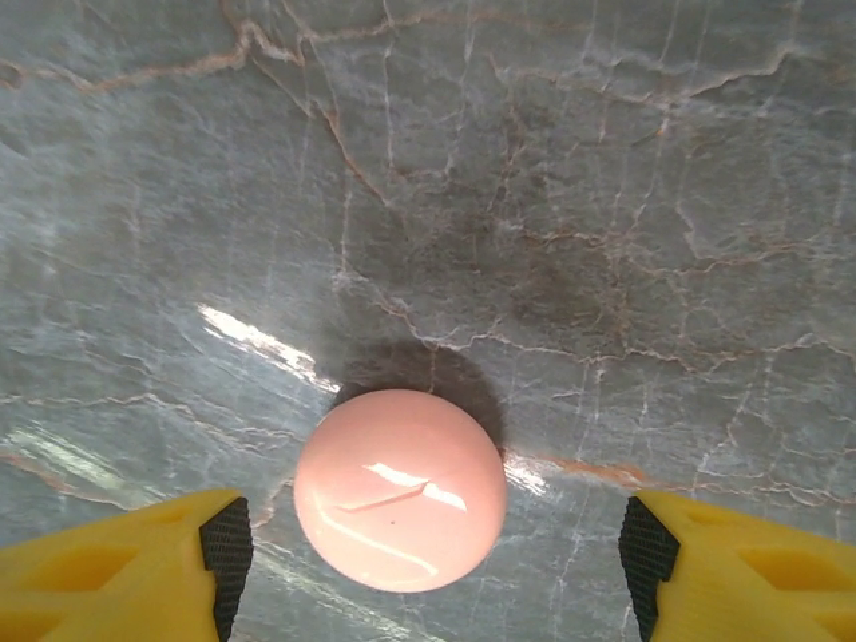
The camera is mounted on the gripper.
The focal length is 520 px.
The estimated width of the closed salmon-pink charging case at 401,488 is 2in.
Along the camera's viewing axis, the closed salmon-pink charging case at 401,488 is 4in out.
